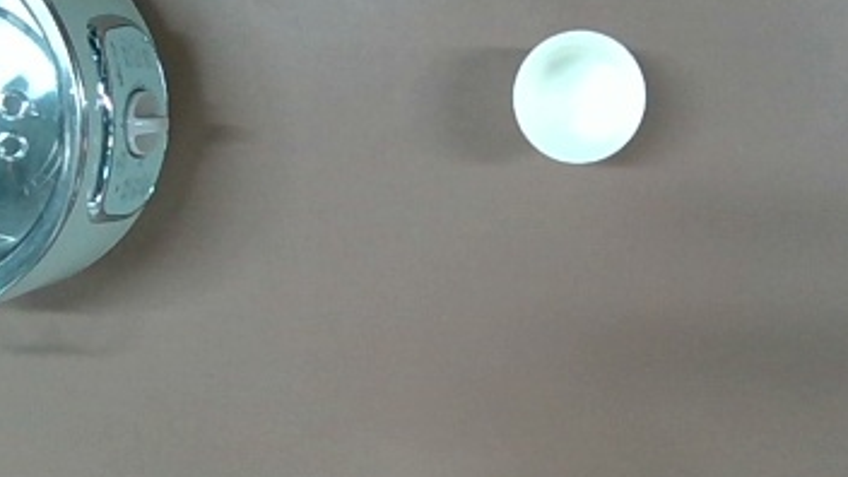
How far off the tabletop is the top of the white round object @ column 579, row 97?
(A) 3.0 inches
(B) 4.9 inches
(A) 3.0 inches
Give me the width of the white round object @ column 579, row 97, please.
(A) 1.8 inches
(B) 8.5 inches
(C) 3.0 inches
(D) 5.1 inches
(C) 3.0 inches
